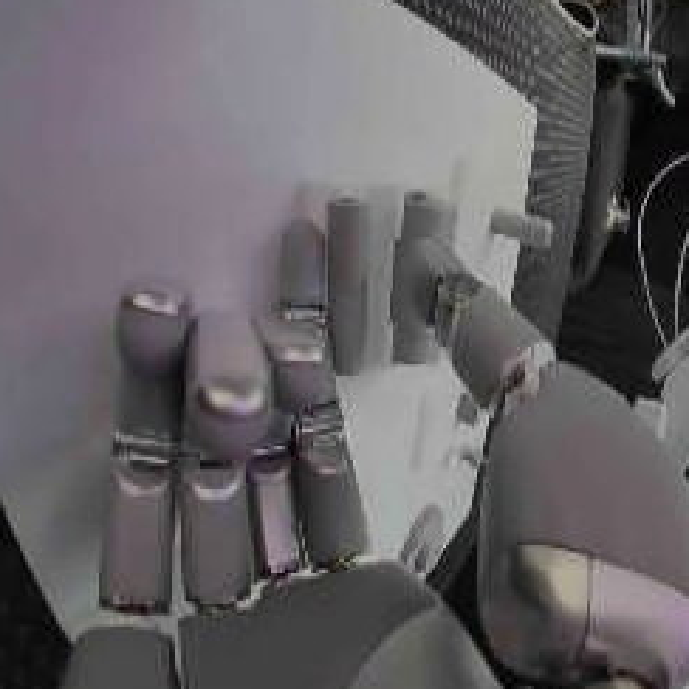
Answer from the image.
(1) Verify: the surface at (x=444, y=128) has smaller depth from the camera than the surface at (x=193, y=179). Format: JSON
Solution: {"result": false}
(2) The surface at (x=461, y=182) or the surface at (x=57, y=535), farther from camera? Format: JSON
Solution: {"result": "surface at (x=461, y=182)"}
(3) So which is further, the surface at (x=351, y=255) or the surface at (x=552, y=40)? Format: JSON
Solution: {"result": "surface at (x=552, y=40)"}
(4) Under 50 cm from the camera, the surface at (x=509, y=244)? Format: JSON
Solution: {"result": true}
(5) From the surface at (x=193, y=179), how far is the surface at (x=552, y=40), in centimeters? Format: JSON
Solution: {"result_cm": 37.7}
(6) Measure the straight-line distance from the surface at (x=509, y=244) to the surface at (x=351, y=255). I need it in centimeters. Format: JSON
Solution: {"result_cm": 22.9}
